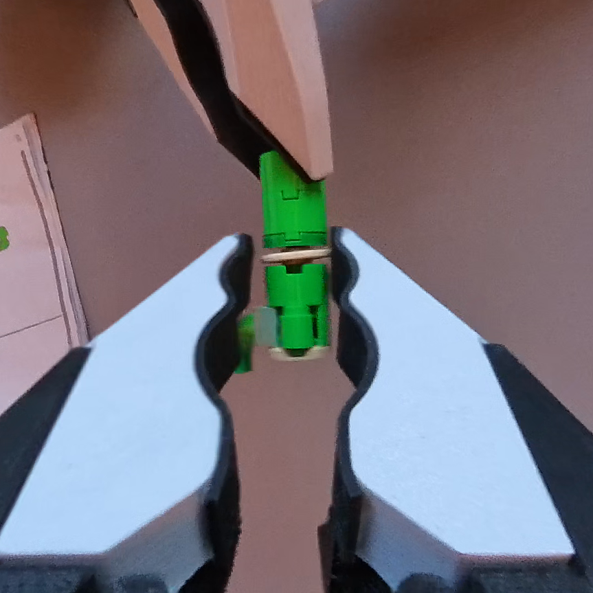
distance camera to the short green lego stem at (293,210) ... 129 mm
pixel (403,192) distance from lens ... 212 mm
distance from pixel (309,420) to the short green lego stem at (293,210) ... 121 mm
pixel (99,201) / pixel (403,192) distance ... 138 mm
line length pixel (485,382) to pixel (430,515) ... 27 mm
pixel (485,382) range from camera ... 87 mm
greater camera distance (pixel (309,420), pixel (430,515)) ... pixel (309,420)
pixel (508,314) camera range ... 203 mm
